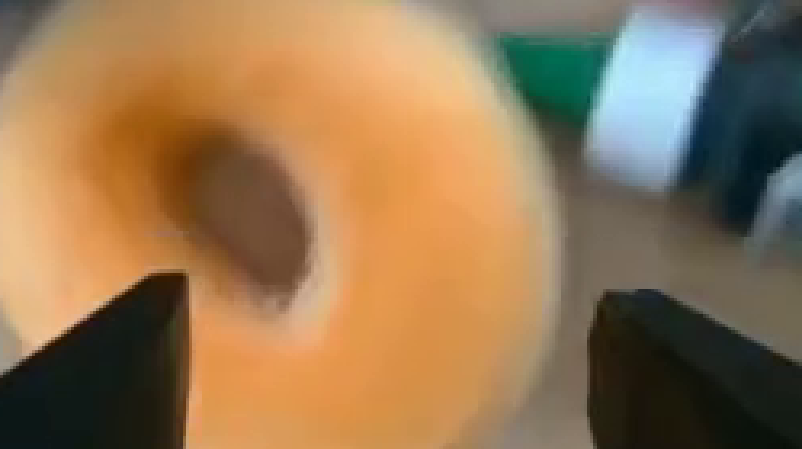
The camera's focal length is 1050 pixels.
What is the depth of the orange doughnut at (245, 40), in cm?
15.5
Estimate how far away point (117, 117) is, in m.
0.160
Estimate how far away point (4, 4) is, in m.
0.201
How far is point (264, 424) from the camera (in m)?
0.150
